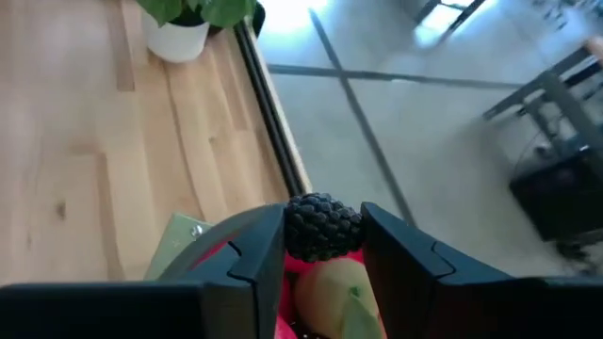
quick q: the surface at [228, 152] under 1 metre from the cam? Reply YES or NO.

YES

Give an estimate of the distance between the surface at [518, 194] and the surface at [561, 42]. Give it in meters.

3.76 metres

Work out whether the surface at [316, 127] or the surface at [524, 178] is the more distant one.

the surface at [524, 178]

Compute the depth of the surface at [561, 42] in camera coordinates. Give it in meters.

4.44 metres

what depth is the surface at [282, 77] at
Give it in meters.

1.80 metres

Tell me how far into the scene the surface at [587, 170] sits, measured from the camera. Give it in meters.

1.89 metres

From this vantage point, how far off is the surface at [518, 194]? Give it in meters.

2.19 metres

